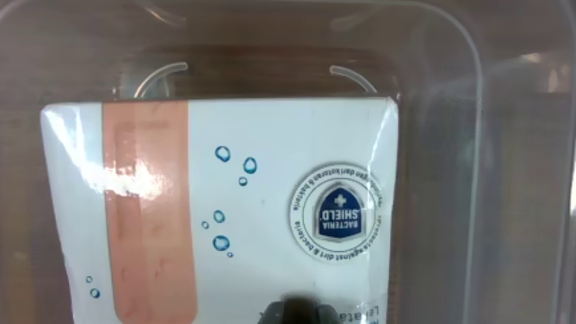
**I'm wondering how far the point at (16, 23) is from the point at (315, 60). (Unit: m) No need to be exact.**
My estimate is 0.12 m.

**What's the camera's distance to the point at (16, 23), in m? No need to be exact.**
That's 0.17 m.

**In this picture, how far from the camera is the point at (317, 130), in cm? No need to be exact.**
Somewhere near 9 cm.

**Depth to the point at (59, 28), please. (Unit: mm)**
171 mm from the camera.

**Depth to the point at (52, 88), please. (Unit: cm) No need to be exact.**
Roughly 17 cm from the viewpoint.

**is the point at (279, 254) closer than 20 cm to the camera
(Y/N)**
Y.

